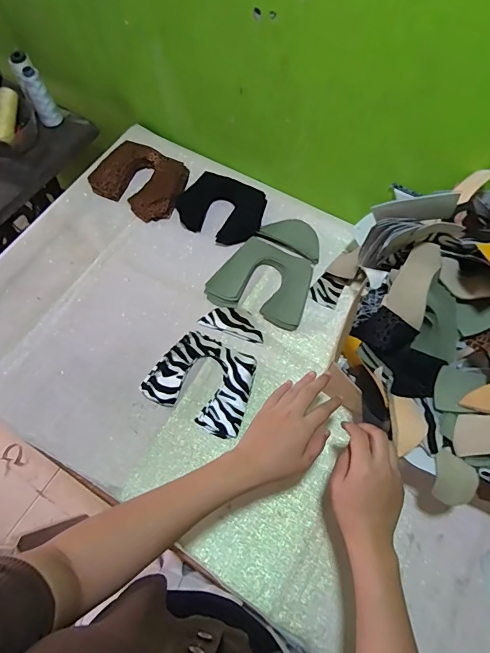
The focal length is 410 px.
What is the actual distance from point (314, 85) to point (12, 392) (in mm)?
641

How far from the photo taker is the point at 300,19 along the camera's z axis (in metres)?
0.52

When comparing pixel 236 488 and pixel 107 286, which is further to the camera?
pixel 107 286

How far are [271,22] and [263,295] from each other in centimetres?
37.9

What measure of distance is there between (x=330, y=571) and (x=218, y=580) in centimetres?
14.2

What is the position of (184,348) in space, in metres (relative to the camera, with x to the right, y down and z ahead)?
(-0.094, 0.034, 0.640)

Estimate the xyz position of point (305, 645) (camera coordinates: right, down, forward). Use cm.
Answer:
(7.1, 37.7, 48.5)

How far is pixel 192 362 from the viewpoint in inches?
25.04

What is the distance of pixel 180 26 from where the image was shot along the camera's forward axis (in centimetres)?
62.6

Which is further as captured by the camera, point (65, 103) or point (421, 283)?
point (65, 103)

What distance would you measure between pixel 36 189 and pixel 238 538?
0.75 metres

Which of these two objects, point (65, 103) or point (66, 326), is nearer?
point (66, 326)

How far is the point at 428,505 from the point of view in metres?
0.55

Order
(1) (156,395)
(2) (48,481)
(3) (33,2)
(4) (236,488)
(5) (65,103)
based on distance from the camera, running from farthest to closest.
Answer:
(2) (48,481)
(5) (65,103)
(3) (33,2)
(1) (156,395)
(4) (236,488)

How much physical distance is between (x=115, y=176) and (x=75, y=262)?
191 millimetres

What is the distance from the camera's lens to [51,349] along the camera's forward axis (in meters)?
0.67

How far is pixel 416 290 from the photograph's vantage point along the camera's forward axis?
51.5 centimetres

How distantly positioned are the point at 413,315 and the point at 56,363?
540mm

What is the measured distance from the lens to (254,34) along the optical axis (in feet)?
1.86

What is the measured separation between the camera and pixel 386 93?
530 mm

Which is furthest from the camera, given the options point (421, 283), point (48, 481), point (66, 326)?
point (48, 481)

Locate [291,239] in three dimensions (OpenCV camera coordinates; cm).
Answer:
(8.2, -15.2, 72.0)

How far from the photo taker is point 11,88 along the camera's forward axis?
0.82 m
